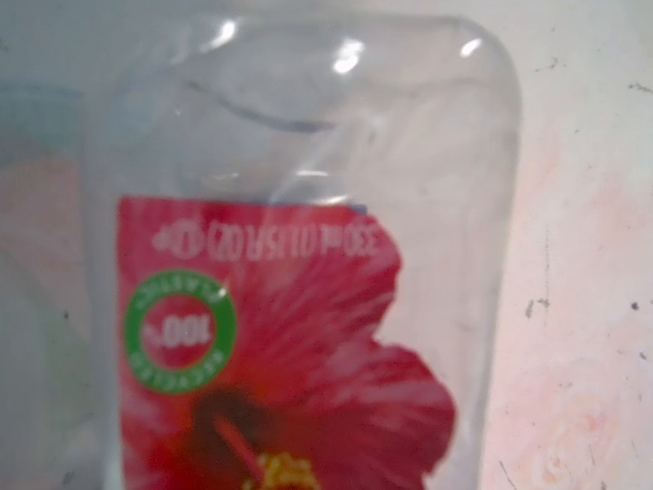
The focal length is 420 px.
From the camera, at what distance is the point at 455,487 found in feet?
0.44

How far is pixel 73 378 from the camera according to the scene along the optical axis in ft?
0.27

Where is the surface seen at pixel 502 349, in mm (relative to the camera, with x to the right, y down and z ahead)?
(53, 31, 134)

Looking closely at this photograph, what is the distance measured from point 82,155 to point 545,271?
13.0cm

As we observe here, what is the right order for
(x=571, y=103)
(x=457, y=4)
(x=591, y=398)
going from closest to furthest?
(x=457, y=4) → (x=571, y=103) → (x=591, y=398)

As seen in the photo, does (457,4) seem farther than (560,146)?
No

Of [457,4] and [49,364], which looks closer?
[49,364]

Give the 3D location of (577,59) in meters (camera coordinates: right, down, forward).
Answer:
(0.068, -0.047, 0.130)

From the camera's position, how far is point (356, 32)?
0.10 m

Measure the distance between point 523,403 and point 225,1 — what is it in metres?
0.14

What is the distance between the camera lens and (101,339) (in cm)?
8.4

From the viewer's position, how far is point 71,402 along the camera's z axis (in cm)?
8.2

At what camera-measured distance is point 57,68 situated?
2.99 inches

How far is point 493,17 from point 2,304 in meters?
0.13

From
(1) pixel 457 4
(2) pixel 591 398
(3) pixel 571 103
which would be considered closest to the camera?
(1) pixel 457 4

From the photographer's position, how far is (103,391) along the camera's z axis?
8.5 centimetres

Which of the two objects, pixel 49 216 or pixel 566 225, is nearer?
pixel 49 216

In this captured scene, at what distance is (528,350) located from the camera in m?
0.14

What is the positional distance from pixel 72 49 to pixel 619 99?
0.15 metres

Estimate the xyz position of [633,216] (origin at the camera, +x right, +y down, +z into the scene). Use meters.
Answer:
(0.097, -0.007, 0.150)

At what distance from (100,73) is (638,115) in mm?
151

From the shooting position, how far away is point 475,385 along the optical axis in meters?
0.13
